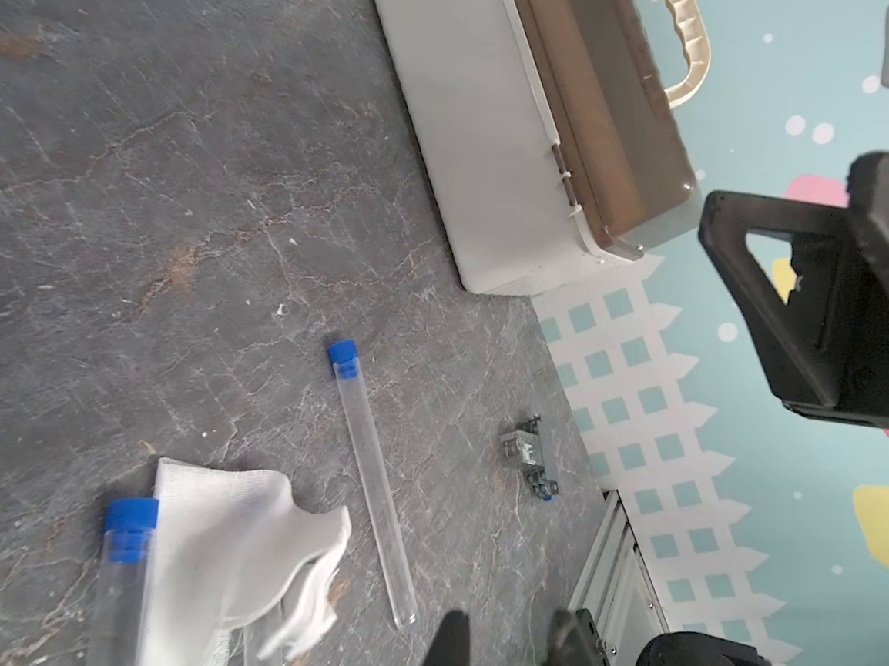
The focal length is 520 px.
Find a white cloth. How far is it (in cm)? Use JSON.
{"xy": [241, 550], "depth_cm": 22.7}
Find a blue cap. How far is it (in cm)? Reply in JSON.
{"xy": [343, 352], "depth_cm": 30.9}
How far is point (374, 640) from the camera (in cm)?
27.5
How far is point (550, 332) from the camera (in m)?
0.676
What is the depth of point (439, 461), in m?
0.372
